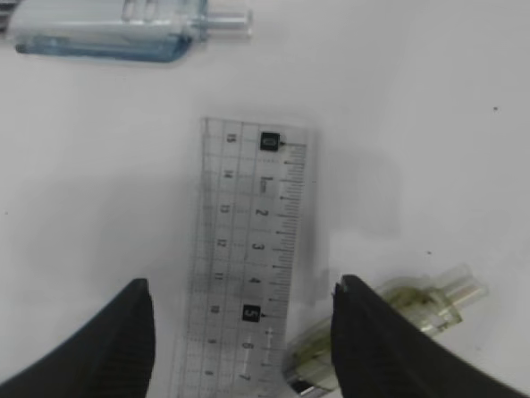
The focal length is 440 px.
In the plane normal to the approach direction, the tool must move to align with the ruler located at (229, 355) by 4 mm to the left and 25 mm down.
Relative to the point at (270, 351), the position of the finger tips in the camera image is higher.
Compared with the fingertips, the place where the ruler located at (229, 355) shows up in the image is lower.
